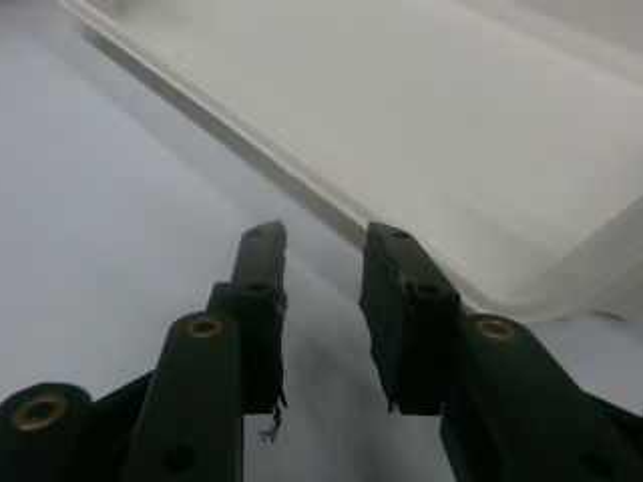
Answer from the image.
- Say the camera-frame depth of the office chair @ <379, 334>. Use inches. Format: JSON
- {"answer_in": null}
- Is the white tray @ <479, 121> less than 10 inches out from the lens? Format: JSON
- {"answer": true}
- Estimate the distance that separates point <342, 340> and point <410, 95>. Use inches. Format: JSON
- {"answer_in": 4.8}
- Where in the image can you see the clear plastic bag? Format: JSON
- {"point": null}
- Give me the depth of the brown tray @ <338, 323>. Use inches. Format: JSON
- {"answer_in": null}
